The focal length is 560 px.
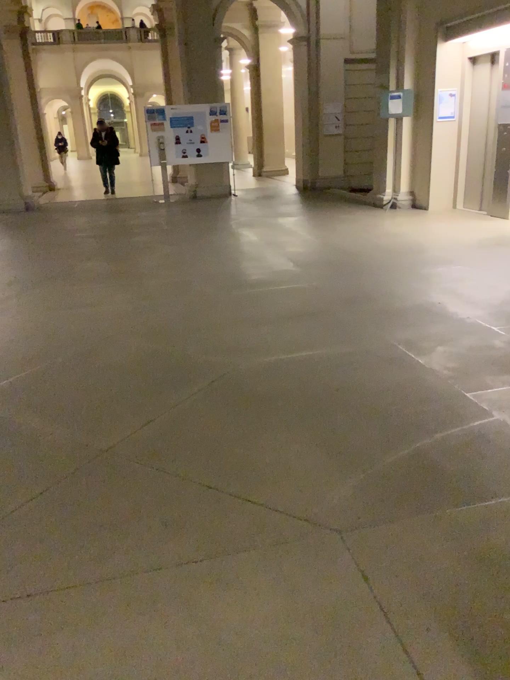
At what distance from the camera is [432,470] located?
2.30 metres

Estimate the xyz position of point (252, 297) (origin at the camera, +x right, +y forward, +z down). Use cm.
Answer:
(-1, 480, -30)

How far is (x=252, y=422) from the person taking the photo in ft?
9.09

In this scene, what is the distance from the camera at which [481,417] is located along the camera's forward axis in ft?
8.83

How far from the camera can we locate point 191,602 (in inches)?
67.5

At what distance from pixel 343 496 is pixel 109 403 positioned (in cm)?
144

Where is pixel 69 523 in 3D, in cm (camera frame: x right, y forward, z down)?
(-69, 210, 71)

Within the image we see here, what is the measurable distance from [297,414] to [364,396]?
0.40 meters

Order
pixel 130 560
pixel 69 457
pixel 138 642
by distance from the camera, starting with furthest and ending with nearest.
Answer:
pixel 69 457, pixel 130 560, pixel 138 642

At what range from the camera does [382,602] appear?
168cm

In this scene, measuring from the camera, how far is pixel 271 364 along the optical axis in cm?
345

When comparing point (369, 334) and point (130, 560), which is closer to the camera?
point (130, 560)

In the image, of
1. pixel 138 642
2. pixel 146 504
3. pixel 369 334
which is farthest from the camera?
pixel 369 334

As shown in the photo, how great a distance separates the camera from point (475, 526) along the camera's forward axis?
6.46ft

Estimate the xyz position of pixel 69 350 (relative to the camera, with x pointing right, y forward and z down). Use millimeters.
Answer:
(-1252, 3812, 123)

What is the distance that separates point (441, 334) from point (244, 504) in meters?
2.14

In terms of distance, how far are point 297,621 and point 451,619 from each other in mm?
440

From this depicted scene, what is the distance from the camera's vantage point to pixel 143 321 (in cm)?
433

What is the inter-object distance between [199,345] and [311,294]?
4.48 feet

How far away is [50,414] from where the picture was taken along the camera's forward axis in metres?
2.94

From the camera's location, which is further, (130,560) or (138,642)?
(130,560)

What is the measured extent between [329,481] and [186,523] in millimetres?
598
